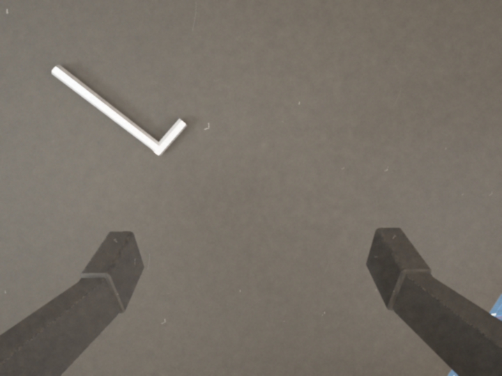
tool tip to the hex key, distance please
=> 10.7 cm away.
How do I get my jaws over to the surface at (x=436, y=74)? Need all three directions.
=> It's 14.4 cm right, 4.1 cm up and 15.0 cm forward.
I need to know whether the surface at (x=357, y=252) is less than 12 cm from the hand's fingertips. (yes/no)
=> No.
